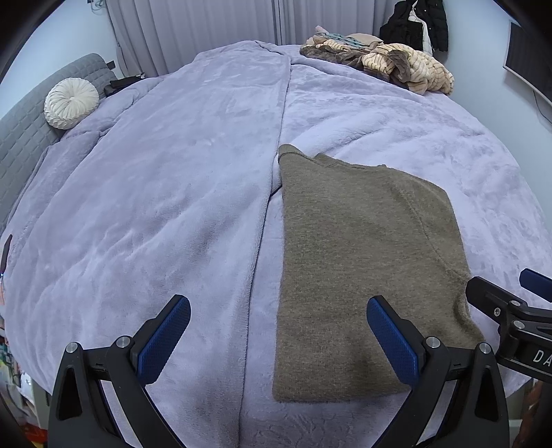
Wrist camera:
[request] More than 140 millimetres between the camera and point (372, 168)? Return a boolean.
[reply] True
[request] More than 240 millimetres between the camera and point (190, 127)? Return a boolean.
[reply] True
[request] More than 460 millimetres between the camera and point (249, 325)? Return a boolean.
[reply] False
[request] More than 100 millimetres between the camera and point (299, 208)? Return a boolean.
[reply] True
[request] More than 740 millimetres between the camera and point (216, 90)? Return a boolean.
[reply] False
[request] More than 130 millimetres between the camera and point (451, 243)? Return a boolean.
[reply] True
